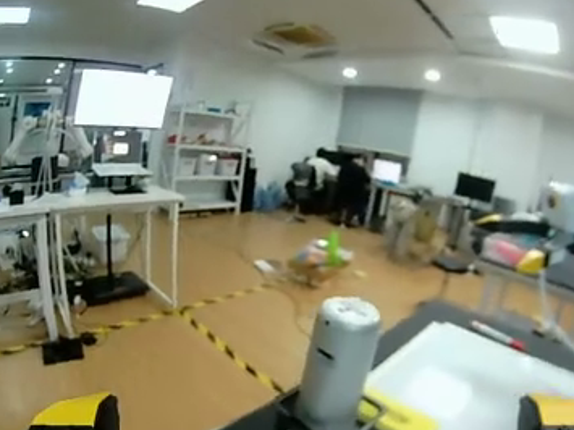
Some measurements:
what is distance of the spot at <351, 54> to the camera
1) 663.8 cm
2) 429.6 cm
2
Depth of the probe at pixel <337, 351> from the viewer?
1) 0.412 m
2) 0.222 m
2
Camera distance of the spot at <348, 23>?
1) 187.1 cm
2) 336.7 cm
2
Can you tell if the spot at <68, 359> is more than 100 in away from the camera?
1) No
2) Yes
1
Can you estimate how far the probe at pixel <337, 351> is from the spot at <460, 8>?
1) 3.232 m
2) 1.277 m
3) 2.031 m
1
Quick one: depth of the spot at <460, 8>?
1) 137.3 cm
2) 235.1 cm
2
